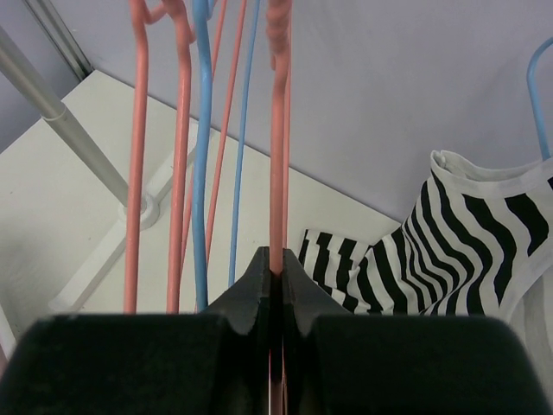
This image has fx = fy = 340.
Input: In order to align with the black-and-white striped garment located at column 473, row 245, should the arm translate left or right?
Output: Right
Input: What forward distance along the gripper's pointing direction separates the fingertips from the black-and-white striped garment located at column 473, row 245?
Output: About 8.8 centimetres
